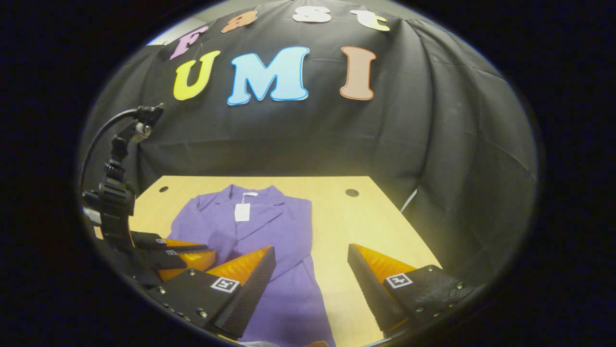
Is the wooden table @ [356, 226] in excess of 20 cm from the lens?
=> yes
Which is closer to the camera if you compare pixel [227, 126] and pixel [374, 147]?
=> pixel [227, 126]
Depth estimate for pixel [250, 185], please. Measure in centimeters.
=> 59.9 cm
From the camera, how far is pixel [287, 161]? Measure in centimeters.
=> 66.7 cm
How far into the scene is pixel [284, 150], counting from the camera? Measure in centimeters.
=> 64.4 cm
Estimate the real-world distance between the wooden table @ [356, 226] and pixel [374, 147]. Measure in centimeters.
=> 44.1 cm
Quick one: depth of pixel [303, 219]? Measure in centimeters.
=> 41.0 cm
